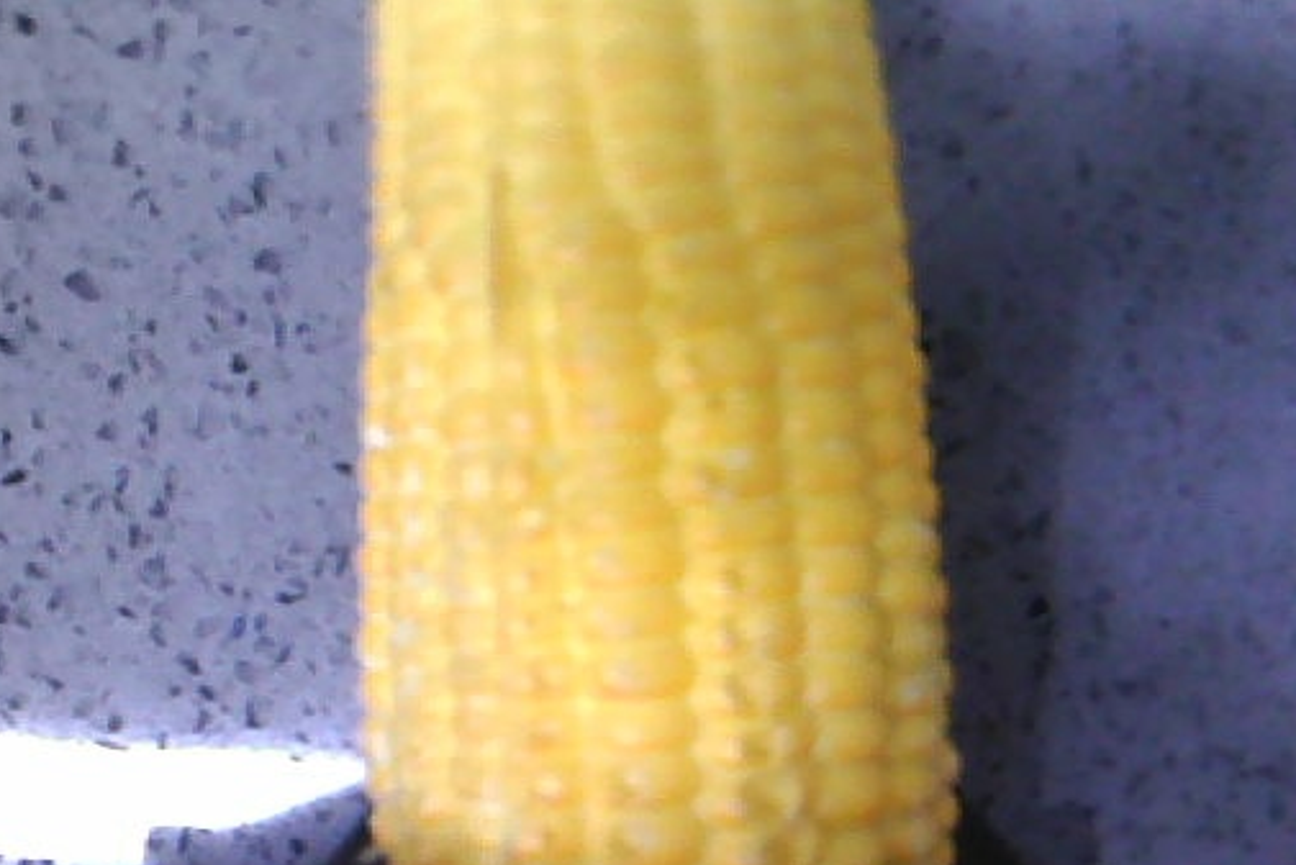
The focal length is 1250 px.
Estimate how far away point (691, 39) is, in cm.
8.8
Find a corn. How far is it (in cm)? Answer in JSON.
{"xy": [663, 766], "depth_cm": 8.3}
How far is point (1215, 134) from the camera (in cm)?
13.9
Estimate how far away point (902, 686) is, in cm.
8.9
